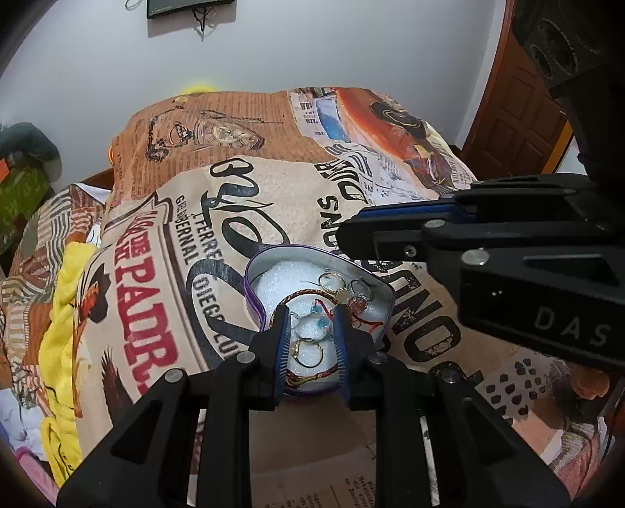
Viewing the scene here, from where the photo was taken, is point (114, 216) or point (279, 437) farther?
point (114, 216)

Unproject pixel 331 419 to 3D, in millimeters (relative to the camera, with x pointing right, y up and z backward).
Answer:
(11, -102, -121)

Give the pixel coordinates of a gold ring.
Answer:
[309, 351]

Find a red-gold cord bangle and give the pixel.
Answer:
(309, 291)

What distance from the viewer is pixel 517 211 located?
7.5 cm

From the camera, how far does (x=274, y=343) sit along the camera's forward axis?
90 millimetres

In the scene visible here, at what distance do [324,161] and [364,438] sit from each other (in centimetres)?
33.4

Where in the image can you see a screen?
(187, 8)

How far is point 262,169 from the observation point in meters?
0.27

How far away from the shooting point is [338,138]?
0.49m

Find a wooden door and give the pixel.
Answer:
(519,117)

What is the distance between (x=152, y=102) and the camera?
2.662 ft

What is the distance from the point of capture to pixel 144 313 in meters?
0.13

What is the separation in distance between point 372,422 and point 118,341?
175mm

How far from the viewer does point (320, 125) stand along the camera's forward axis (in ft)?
1.69

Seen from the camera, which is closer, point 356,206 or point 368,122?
point 356,206

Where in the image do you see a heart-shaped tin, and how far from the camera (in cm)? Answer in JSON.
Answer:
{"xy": [253, 273], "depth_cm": 15.7}

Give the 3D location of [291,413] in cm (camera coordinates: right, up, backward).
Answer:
(-1.3, -9.8, -12.2)

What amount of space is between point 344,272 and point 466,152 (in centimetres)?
223.8

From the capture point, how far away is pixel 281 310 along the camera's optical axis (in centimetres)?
11.4

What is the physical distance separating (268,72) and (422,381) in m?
1.33

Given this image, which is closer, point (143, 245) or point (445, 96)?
point (143, 245)
